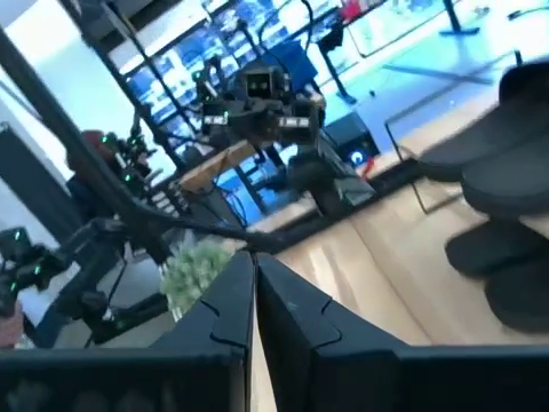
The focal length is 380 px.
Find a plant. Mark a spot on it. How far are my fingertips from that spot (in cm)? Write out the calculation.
Where the fingertips would meet: pixel (261, 268), depth ≈ 10.9 cm
Plant: pixel (193, 268), depth ≈ 66.8 cm
Ahead = object depth - fingertip depth = 66.8 - 10.9 = 55.9 cm
Right of the fingertips ≈ -6.7 cm
Down from the fingertips ≈ 9.5 cm
Distance = sqrt(ahead^2 + right^2 + down^2) = sqrt(55.9^2 + (-6.7)^2 + 9.5^2) = 57.1 cm
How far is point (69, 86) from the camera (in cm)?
364.2
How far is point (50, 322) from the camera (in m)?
3.121
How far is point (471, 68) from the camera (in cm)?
302.9
